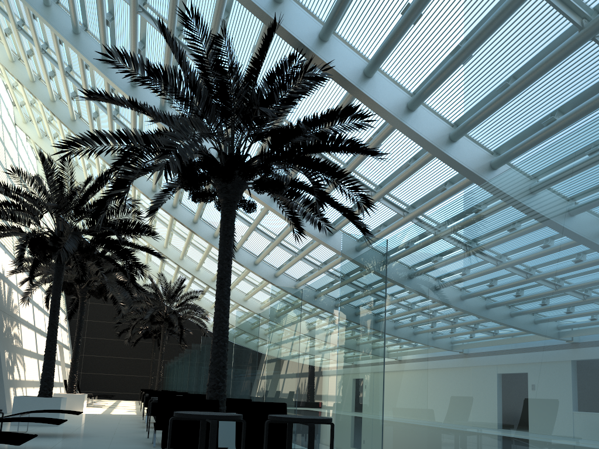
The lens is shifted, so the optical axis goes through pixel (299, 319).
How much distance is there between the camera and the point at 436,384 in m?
4.21

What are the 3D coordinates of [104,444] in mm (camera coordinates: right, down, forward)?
(-3314, 2129, 8663)

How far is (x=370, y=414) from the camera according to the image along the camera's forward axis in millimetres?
5017

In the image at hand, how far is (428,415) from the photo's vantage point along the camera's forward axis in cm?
428

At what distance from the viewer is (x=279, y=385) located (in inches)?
303

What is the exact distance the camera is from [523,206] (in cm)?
342

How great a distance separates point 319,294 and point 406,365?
2.69 metres

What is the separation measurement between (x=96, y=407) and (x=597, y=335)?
73.8 feet

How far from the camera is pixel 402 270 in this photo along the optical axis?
16.2 ft

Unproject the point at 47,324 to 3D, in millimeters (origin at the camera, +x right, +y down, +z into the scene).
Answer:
(-12662, 272, 25584)

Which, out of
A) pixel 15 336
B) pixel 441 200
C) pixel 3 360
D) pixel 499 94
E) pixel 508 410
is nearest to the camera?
pixel 508 410

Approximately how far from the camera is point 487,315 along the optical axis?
12.0 ft

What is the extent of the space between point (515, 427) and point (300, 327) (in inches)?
190

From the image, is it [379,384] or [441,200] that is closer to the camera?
[379,384]

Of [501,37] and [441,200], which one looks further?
[501,37]

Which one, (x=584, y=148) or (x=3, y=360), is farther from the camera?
(x=3, y=360)

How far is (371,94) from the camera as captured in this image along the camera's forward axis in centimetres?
883

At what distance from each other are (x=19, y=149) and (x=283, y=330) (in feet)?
74.8

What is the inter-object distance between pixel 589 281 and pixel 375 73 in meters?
7.31

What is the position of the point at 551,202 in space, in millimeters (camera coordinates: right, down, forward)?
(1573, -730, 3186)

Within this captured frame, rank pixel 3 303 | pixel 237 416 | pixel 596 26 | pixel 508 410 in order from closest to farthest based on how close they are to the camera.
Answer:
pixel 508 410 < pixel 237 416 < pixel 596 26 < pixel 3 303

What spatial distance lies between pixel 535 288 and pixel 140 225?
12.4 meters

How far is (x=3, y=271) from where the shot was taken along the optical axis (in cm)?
1744
